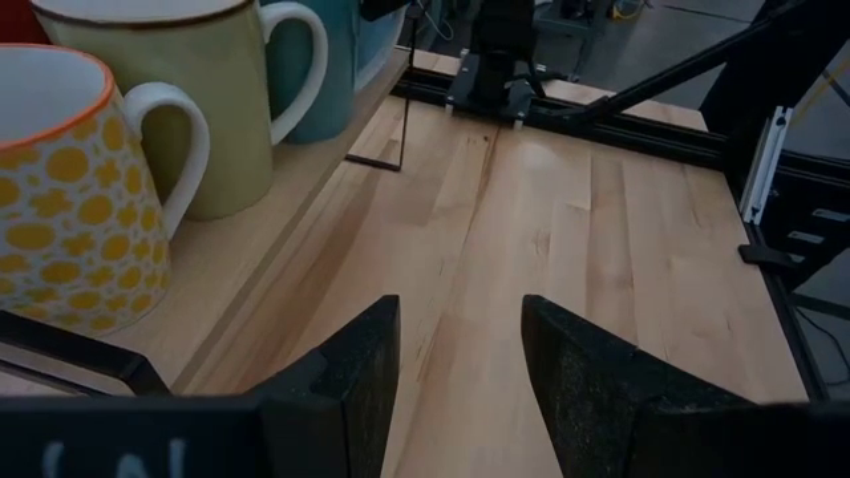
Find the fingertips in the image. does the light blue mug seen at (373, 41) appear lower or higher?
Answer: higher
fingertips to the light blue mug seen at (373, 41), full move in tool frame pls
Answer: left: 6.1 centimeters, then up: 9.5 centimeters, then forward: 33.3 centimeters
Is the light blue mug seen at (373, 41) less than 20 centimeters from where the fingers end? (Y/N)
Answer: N
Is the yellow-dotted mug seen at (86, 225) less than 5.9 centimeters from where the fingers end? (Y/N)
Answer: N
